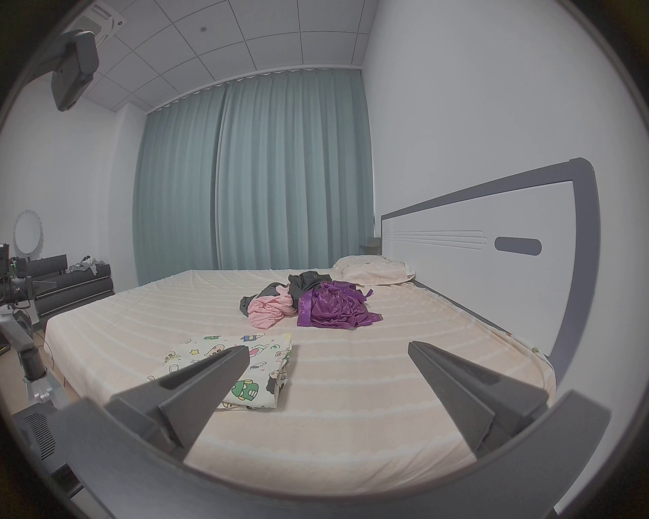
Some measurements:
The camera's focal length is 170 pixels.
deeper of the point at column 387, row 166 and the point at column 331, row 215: the point at column 331, row 215
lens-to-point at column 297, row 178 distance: 1.71 meters
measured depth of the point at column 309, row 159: 1.69 meters
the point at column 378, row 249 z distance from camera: 1.63 meters
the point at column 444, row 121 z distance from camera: 0.53 meters
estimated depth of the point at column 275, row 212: 1.76 meters
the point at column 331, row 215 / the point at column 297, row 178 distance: 0.52 meters
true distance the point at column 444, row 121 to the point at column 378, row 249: 1.20 meters
